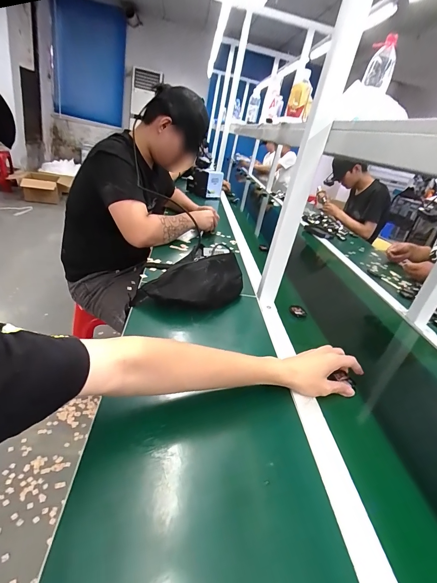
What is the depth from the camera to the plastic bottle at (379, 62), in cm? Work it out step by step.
Opposite edges: (392, 32), (373, 88)
Actual span across the view ≈ 19.4 cm
Apparent span = √((392 - 373)² + (88 - 32)²) = 59 px
Focal length ≈ 310 px
Depth = focal length · actual span / apparent span = 310 · 19.4 / 59 = 101.9 cm
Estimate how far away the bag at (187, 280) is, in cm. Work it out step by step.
Opposite edges: (137, 289), (242, 289)
Actual span across the view ≈ 25.0 cm
Apparent span = 242 - 137 = 105 px
Depth = focal length · actual span / apparent span = 310 · 25.0 / 105 = 73.8 cm
